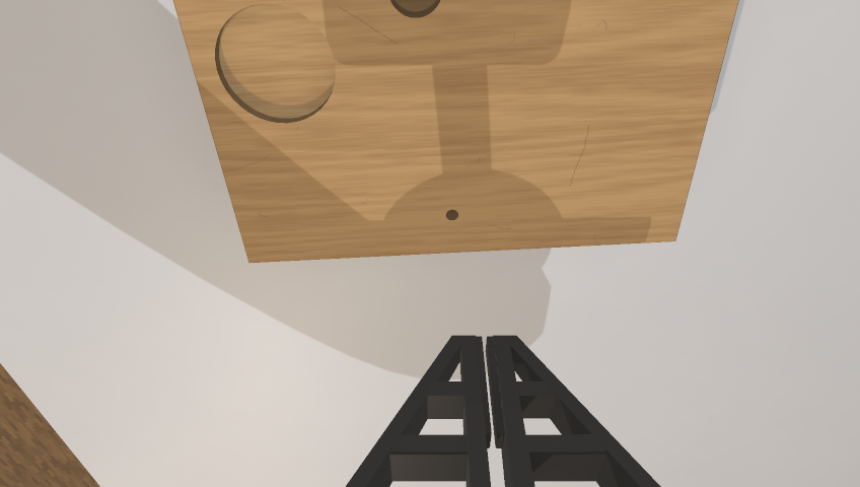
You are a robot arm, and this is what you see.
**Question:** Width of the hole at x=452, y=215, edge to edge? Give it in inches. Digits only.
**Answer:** 0.2

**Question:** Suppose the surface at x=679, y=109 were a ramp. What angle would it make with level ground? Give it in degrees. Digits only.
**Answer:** 0

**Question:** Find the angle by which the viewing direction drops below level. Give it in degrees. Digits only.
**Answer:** 55

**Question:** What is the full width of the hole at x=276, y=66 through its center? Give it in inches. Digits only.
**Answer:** 1.4

